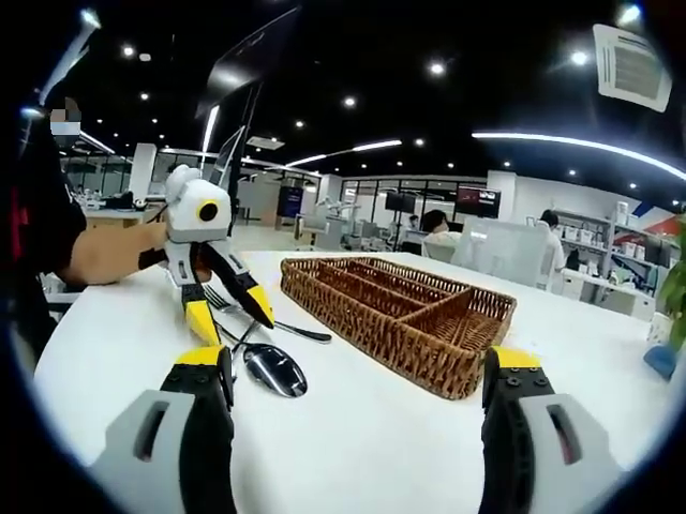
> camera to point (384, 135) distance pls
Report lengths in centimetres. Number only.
419.5
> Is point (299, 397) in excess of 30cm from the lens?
No
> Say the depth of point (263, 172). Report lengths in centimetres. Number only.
528.2
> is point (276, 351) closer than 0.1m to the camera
No
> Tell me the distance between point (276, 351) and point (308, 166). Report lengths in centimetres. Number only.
582.0
